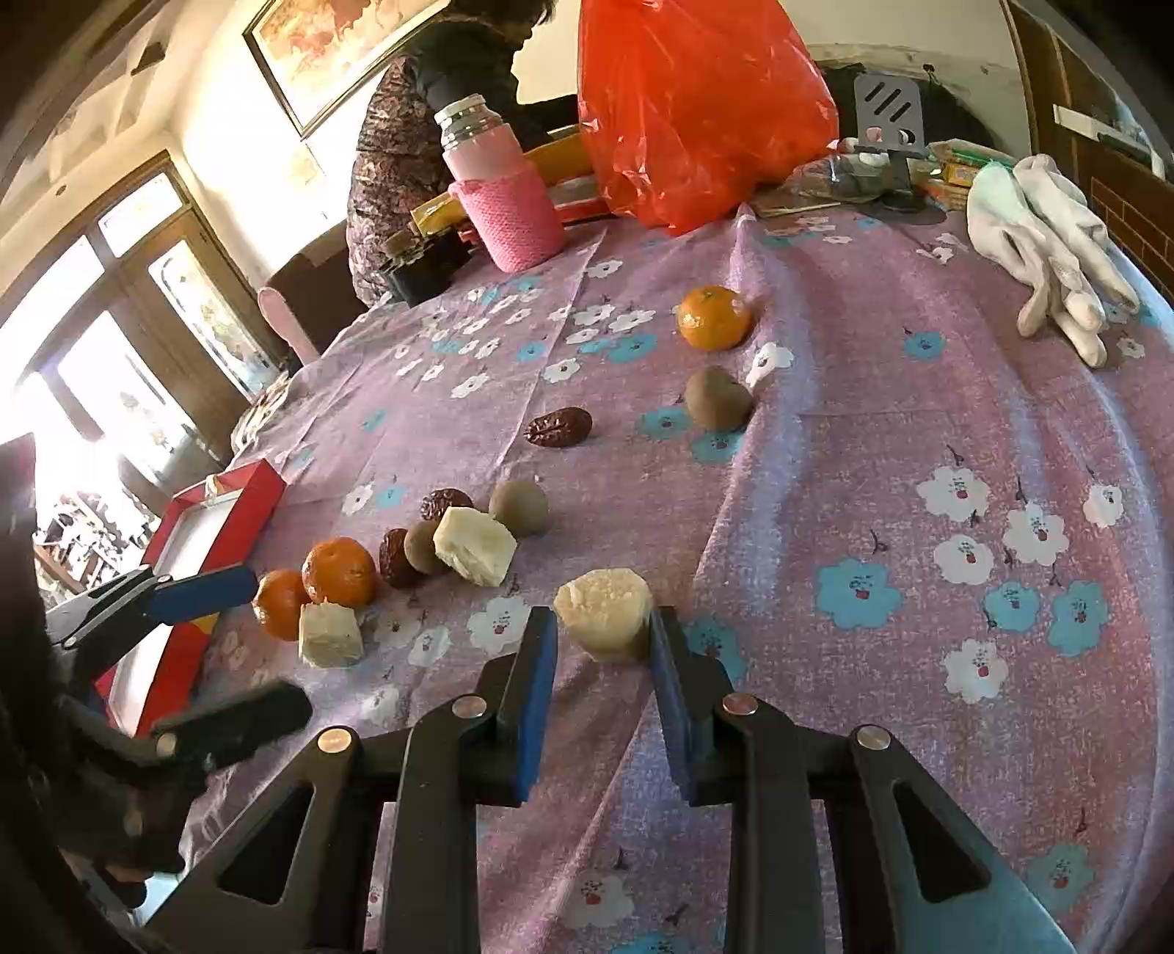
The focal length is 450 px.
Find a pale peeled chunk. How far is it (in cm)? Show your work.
Location: (604, 613)
Edge pixels: (603, 569), (603, 661)
Span in the image = 661 − 569 = 92 px
Actual span ≈ 2.6 cm
Depth = focal length × actual span / span in the image = 450 × 2.6 / 92 = 12.7 cm
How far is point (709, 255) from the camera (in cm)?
26.9
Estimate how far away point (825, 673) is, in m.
0.103
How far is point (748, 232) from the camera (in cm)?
25.1
